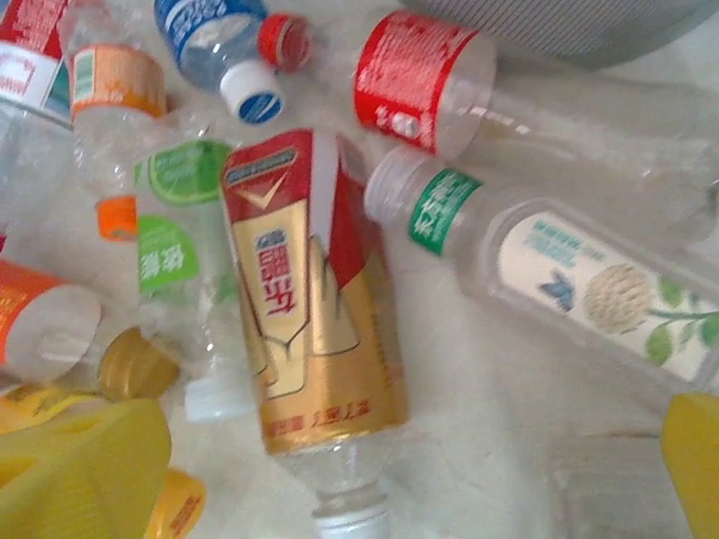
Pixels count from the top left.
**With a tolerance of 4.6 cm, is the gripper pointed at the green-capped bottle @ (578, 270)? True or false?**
false

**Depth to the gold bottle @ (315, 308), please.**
20.5 cm

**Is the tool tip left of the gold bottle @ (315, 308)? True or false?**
false

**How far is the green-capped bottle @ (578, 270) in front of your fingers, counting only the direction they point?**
8.9 cm

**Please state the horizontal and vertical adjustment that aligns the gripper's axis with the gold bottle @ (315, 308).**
left: 3.8 cm / down: 4.6 cm

